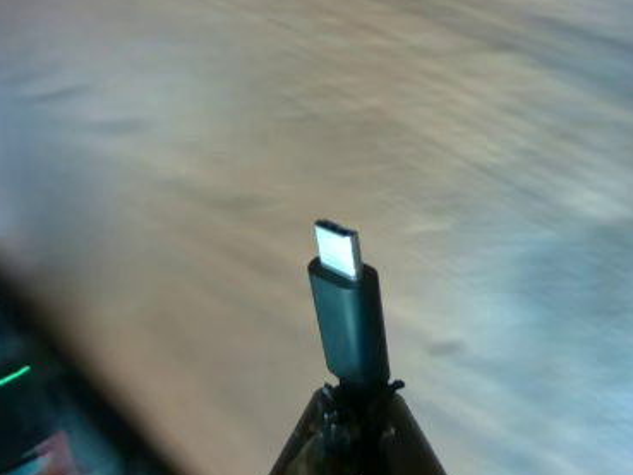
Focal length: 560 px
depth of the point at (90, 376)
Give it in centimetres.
39.7 cm
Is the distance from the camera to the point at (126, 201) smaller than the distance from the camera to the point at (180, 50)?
no
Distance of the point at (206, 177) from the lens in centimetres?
23.7 cm
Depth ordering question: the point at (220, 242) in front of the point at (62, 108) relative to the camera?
yes
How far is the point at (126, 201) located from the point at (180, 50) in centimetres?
10.6 cm
